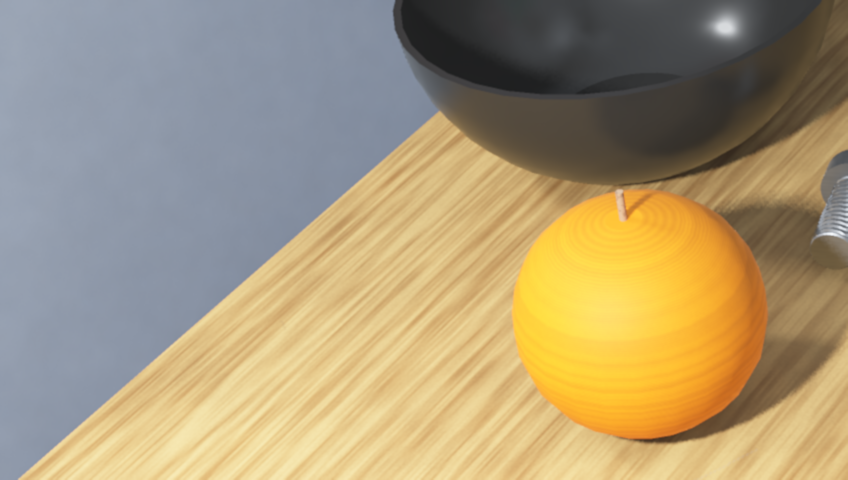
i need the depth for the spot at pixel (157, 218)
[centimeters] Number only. 128
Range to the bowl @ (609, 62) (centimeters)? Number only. 89
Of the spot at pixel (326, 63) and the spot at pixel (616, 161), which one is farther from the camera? spot at pixel (326, 63)
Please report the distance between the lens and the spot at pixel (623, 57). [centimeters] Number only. 89
